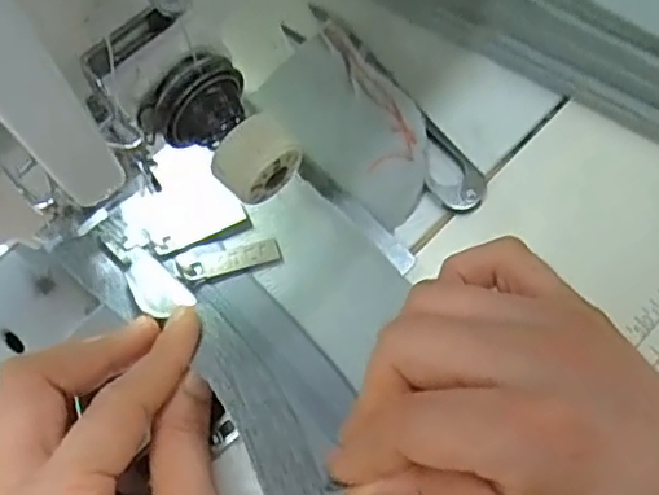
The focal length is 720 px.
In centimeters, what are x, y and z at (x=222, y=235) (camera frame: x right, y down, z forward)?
(-4.3, -0.5, 28.9)

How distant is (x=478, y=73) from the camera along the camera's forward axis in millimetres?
318

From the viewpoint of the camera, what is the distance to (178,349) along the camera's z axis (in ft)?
0.799

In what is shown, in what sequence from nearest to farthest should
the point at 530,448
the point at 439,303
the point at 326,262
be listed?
the point at 530,448
the point at 439,303
the point at 326,262

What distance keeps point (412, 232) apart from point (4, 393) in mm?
158

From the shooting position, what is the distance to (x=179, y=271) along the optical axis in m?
0.279

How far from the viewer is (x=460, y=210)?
11.40 inches

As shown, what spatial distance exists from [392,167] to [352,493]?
0.412 ft

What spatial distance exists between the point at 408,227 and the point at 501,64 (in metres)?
0.086

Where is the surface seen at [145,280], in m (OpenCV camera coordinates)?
(-0.070, 0.013, 0.279)

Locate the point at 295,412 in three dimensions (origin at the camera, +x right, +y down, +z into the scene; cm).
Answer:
(-1.2, 5.9, 26.1)

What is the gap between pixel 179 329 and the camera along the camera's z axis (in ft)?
0.817

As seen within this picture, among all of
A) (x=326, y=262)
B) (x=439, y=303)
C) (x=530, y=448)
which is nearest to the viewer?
(x=530, y=448)

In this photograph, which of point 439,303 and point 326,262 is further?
point 326,262

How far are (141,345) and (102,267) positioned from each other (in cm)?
4.8

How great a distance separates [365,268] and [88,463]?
0.399 feet

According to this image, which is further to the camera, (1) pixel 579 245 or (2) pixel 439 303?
(1) pixel 579 245

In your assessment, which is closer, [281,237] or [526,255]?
[526,255]

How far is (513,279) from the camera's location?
24.3 centimetres

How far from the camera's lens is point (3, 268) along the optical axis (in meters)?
0.294

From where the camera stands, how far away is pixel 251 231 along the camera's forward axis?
288 mm

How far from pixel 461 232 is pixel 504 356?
0.093 meters

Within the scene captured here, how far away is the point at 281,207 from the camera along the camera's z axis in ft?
0.945
